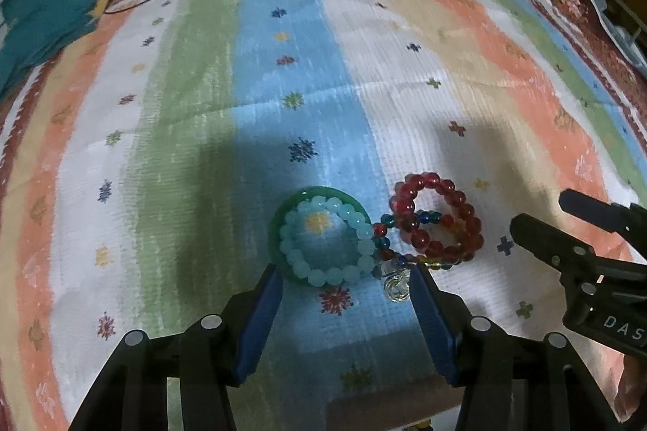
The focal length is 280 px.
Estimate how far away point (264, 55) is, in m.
0.260
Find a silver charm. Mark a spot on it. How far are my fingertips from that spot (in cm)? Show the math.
Where the fingertips would meet: at (345, 274), depth ≈ 13.1 cm
Silver charm: at (397, 288), depth ≈ 18.4 cm
Forward = object depth − fingertip depth = 18.4 − 13.1 = 5.3 cm
Right of the fingertips ≈ 3.6 cm
Down from the fingertips ≈ 2.5 cm
Straight-line distance = √(forward² + right² + down²) = √(5.3² + 3.6² + 2.5²) = 6.9 cm
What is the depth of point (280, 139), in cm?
22.1
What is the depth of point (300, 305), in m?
0.172
